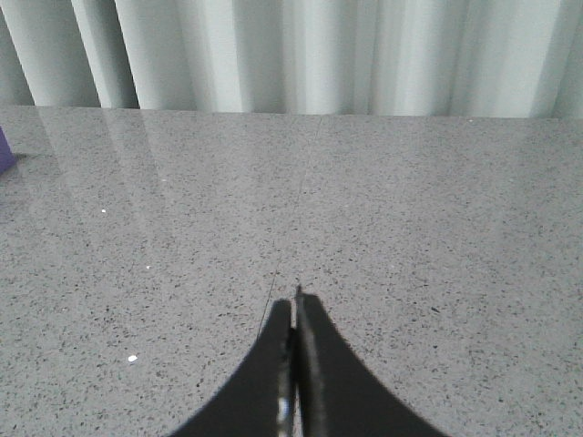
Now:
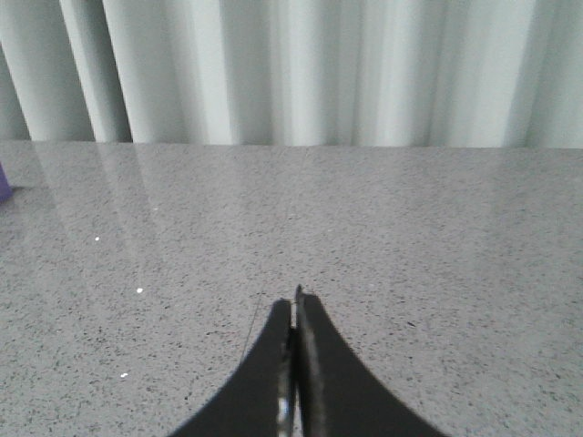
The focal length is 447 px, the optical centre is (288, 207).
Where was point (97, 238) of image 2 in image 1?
[103, 211]
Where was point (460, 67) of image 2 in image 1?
[489, 30]
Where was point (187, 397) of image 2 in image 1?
[198, 384]
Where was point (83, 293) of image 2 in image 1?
[89, 269]
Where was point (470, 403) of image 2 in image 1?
[500, 399]
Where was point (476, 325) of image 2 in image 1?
[506, 312]
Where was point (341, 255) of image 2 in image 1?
[359, 233]
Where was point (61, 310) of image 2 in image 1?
[67, 287]
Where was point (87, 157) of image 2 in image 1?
[93, 124]
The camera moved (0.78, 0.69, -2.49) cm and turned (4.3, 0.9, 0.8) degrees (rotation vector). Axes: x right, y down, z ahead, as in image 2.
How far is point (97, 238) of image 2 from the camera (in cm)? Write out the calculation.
In image 1: (103, 211)
Lens distortion: small
Corrected for the turn = (103, 211) rotated by (-4.3, -0.9, -0.8) degrees = (94, 247)
Disparity in y = 247 - 238 = 9 px, too small to triangulate
Estimated depth ≈ 47.3 cm
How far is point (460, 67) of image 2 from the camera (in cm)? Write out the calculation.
In image 1: (489, 30)
Lens distortion: small
Corrected for the turn = (489, 30) rotated by (-4.3, -0.9, -0.8) degrees = (473, 66)
Disparity in x = 473 - 460 = 13 px
Pixels from centre = 473 - 288 = 185 px
Depth = (focal length × move right - pixels from centre × move ahead) / disparity = (447 × 0.78 - 185 × (-2.49)) / 13 = (348.66 - (-460.65)) / 13 = 809.31 / 13 = 62.3 cm
